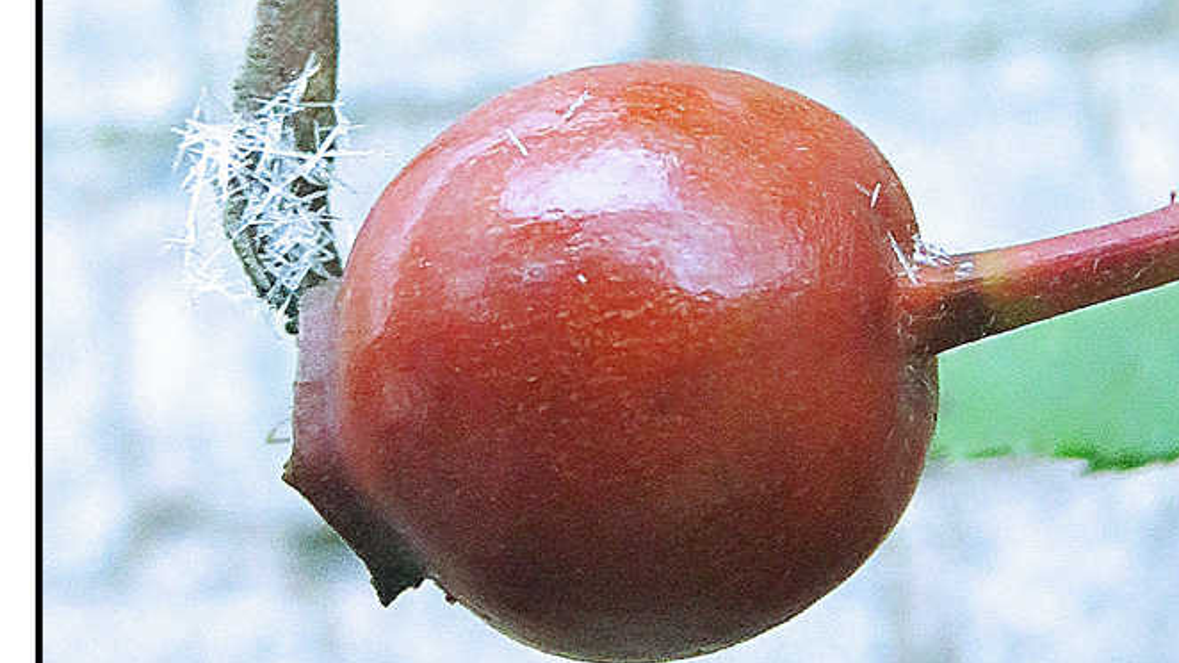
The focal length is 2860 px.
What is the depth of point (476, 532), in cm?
7.3
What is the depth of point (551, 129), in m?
0.074
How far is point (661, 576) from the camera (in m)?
0.072
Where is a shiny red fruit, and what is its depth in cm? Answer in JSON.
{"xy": [624, 364], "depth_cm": 7.1}
